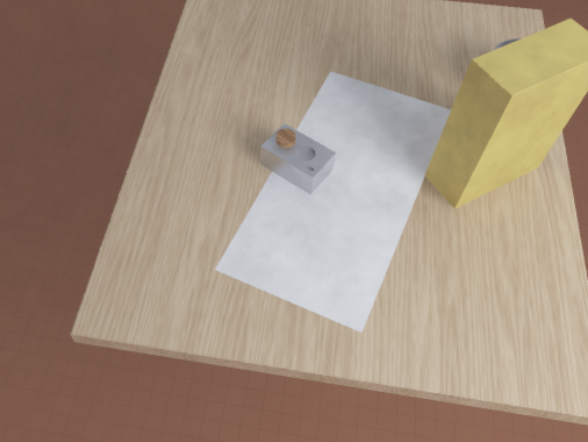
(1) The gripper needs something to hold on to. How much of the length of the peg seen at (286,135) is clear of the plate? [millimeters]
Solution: ~10 mm
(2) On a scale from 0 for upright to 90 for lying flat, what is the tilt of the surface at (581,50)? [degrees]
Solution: ~90 deg
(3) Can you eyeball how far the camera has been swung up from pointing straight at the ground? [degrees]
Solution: ~34 deg
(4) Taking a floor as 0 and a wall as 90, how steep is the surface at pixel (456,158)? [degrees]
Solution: ~90 deg
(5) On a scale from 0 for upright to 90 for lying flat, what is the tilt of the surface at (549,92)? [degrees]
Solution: ~0 deg
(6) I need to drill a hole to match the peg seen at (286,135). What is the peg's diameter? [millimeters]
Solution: ~29 mm
